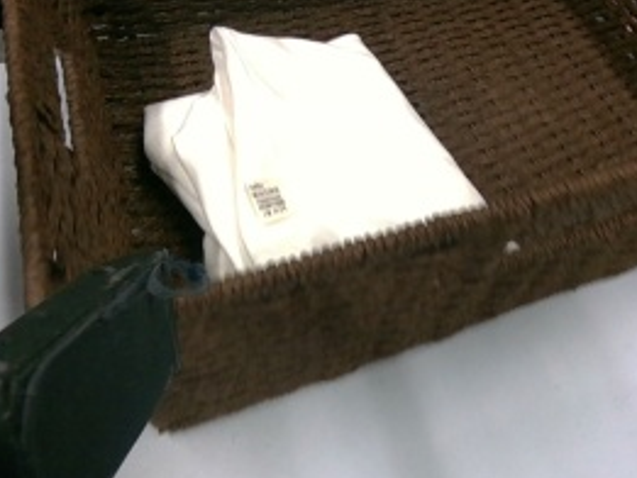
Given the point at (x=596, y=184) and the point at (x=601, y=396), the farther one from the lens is the point at (x=601, y=396).
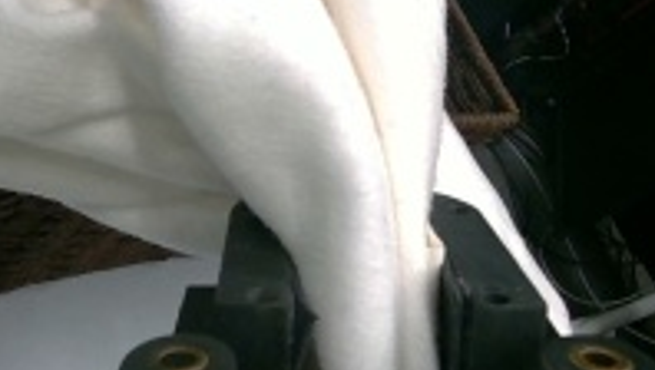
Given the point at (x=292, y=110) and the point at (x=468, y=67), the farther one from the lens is the point at (x=468, y=67).
